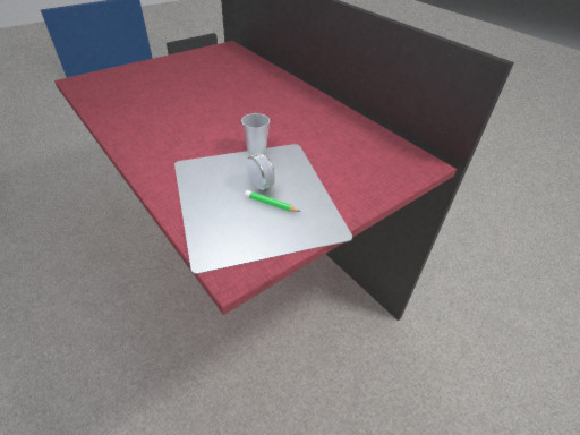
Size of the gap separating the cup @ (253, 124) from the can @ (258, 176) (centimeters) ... 8.3
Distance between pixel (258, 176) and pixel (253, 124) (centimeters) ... 21.5
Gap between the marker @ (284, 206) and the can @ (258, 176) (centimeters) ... 1.5
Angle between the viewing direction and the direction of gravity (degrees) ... 46
